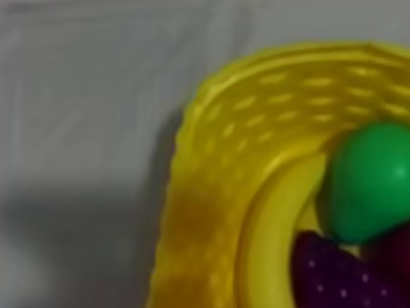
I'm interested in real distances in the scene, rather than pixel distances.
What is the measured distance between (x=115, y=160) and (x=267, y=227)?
0.14 m

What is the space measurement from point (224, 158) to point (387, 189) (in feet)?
0.32

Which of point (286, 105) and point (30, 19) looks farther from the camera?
point (30, 19)

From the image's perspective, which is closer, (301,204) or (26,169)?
(301,204)

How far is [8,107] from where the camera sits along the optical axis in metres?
0.46

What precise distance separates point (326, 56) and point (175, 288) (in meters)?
0.15

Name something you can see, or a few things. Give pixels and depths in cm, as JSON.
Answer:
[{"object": "pear", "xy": [380, 180], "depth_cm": 29.7}, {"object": "banana", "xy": [274, 239], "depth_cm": 32.6}]

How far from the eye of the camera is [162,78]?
0.43 meters

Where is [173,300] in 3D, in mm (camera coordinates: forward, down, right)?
(273, 77, -18)

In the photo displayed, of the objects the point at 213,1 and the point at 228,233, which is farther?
the point at 213,1

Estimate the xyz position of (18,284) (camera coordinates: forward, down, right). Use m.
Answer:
(0.400, 0.101, -0.155)

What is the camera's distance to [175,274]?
275mm

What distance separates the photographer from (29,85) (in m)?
0.46

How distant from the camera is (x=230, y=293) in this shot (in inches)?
12.80

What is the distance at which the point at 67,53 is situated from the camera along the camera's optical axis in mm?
459

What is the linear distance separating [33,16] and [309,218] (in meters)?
0.33

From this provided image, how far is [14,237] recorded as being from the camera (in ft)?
1.36

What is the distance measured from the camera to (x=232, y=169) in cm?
32.2
